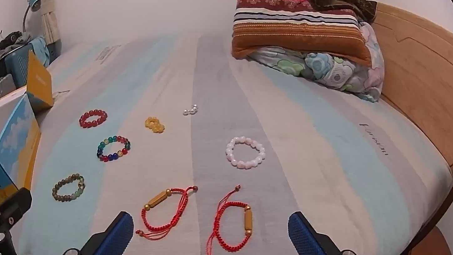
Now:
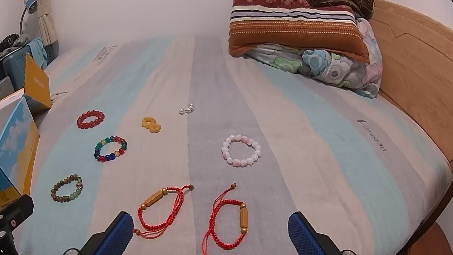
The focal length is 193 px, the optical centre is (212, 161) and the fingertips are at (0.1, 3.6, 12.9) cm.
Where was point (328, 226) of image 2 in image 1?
[331, 227]
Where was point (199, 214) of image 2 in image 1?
[204, 215]
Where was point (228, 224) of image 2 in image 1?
[233, 226]
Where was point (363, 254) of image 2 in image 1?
out of view
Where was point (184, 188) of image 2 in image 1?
[188, 189]
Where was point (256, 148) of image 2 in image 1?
[260, 150]
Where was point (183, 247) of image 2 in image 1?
[187, 248]
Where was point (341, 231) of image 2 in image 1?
[343, 233]
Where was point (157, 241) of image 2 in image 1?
[161, 242]
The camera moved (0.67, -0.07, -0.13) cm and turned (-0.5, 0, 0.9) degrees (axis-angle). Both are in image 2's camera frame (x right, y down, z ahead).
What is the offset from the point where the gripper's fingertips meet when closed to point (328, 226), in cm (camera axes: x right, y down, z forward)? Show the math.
Match in image 1: (331, 227)
Lens distortion: too large to triangulate
Depth ≈ 23.6 cm
Right of the camera ≈ 17.2 cm
Down from the camera ≈ 9.6 cm
Offset = (right, down, depth) - fingertips = (17.2, 9.6, 23.6) - (0.1, 3.6, 12.9) = (17.1, 6.0, 10.7) cm
Between the fingers? no
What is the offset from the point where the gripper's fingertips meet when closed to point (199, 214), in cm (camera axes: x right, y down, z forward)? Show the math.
Match in image 1: (204, 215)
Lens distortion: small
Corrected for the turn = (204, 215) rotated by (0.5, 0, -0.9) degrees = (205, 213)
Shift in x = 205 - 199 = 6 px, too small to triangulate
Depth ≈ 24.8 cm
Right of the camera ≈ -1.7 cm
Down from the camera ≈ 7.0 cm
Offset = (right, down, depth) - fingertips = (-1.7, 7.0, 24.8) - (0.1, 3.6, 12.9) = (-1.8, 3.4, 11.9) cm
Between the fingers? no
